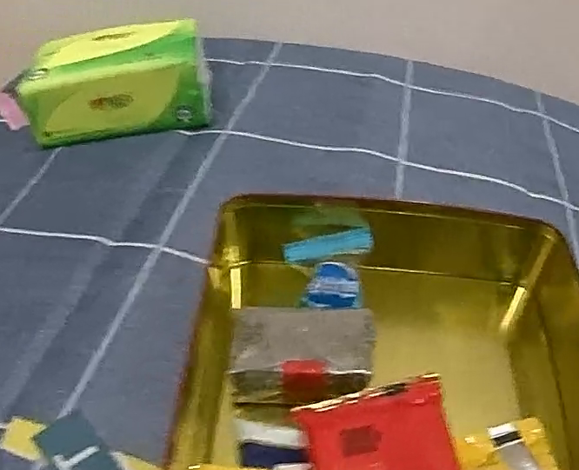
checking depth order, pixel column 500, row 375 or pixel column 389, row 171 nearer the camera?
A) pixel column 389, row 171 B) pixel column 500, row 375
B) pixel column 500, row 375
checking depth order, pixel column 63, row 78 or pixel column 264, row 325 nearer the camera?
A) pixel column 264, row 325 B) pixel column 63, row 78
A) pixel column 264, row 325
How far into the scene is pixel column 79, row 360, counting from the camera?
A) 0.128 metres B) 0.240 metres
B) 0.240 metres
